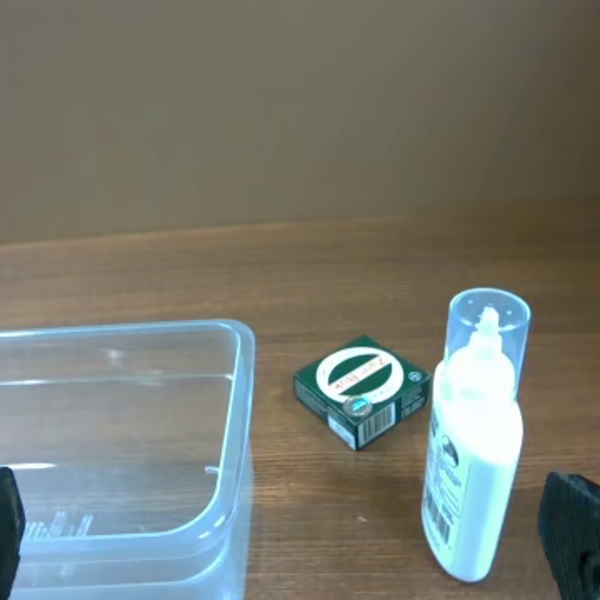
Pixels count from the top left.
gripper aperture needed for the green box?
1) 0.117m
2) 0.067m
2)
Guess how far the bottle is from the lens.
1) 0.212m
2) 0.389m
1)
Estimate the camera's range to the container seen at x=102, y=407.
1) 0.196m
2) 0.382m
2)
